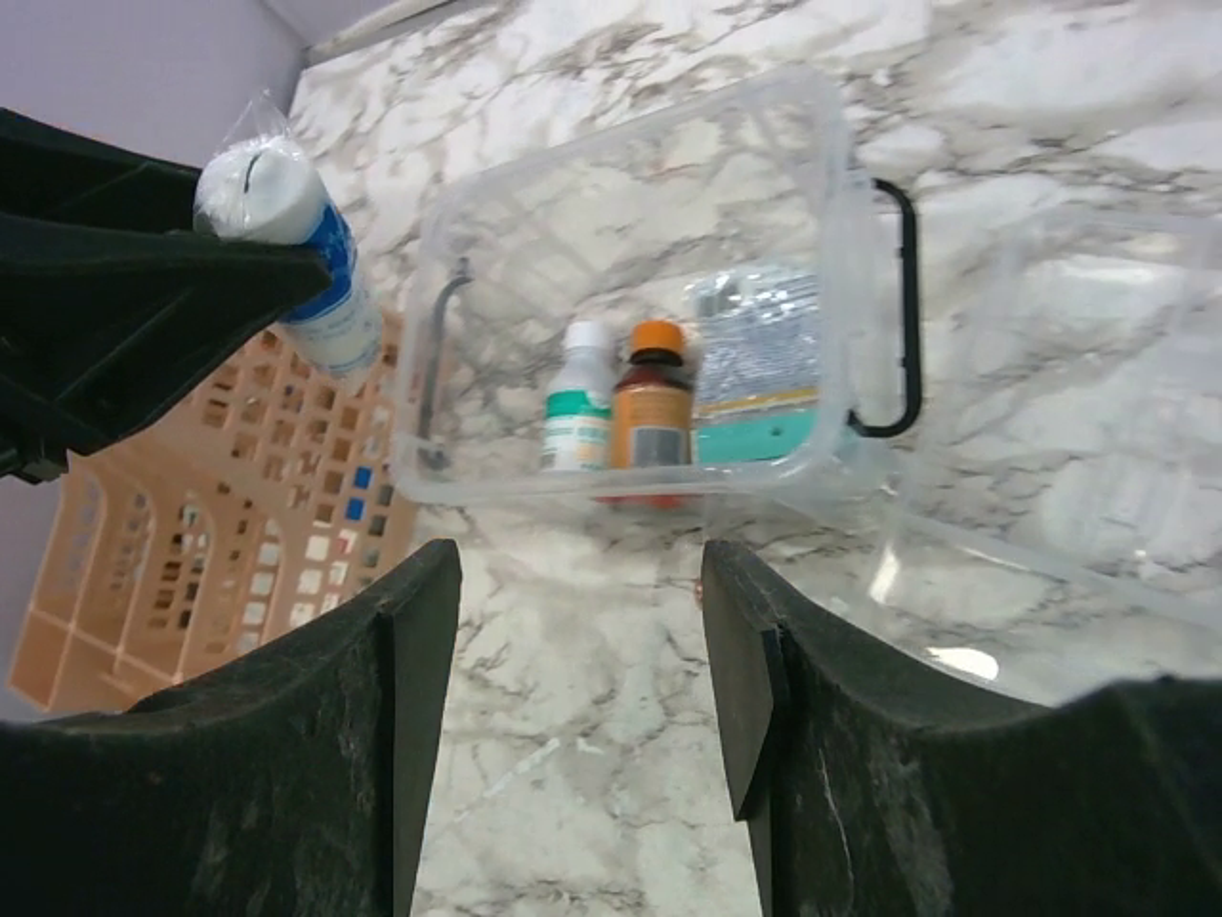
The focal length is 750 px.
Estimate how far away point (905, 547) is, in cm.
34.1
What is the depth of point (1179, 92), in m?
0.324
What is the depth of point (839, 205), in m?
0.264
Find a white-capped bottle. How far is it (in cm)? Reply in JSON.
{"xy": [579, 392], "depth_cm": 40.7}
